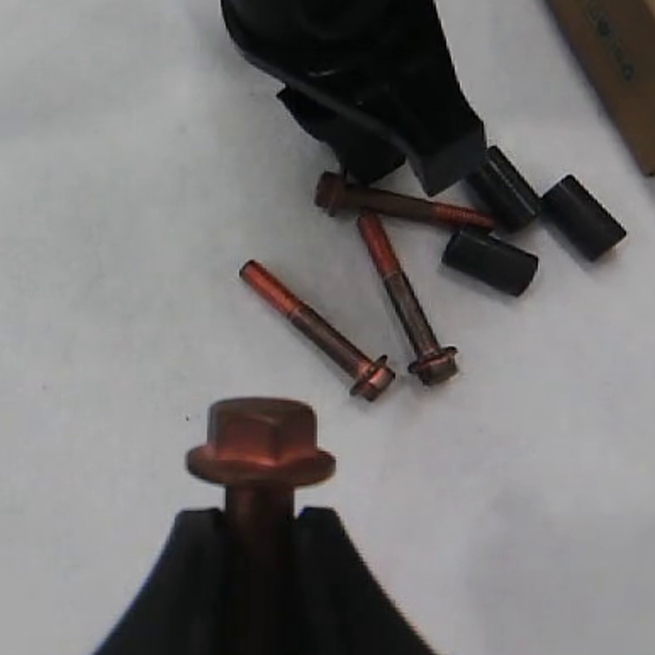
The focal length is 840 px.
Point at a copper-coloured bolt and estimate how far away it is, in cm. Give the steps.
Pixel: (336, 195)
Edge pixels: (318, 189), (462, 227)
Apparent size = √((462 − 318)² + (227 − 189)²) = 149 px
Real size ≈ 6.2 cm
Distance = focal length × real size / apparent size = 840 × 6.2 / 149 = 35.0 cm
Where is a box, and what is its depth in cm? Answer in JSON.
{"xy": [623, 0], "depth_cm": 33.2}
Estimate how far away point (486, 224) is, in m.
0.346
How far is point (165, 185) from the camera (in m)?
0.353
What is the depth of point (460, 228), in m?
0.340
